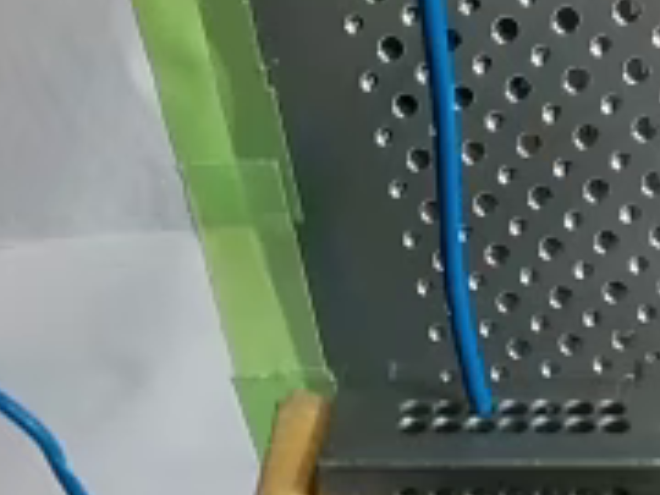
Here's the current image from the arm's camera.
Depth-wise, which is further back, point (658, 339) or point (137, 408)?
Point (137, 408).
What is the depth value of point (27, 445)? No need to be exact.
20 inches.
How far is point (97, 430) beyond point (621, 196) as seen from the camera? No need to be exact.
5 inches.
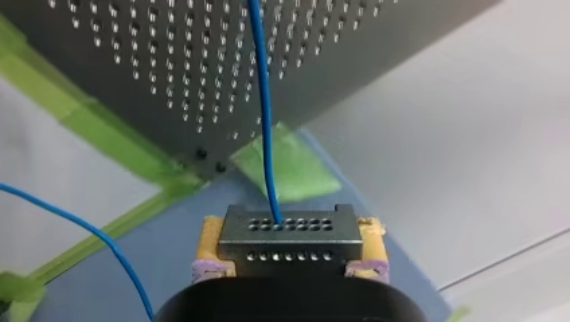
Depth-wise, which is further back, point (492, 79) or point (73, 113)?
Point (492, 79).
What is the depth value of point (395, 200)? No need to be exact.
21 inches.
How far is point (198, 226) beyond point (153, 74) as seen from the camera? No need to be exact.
6 inches.
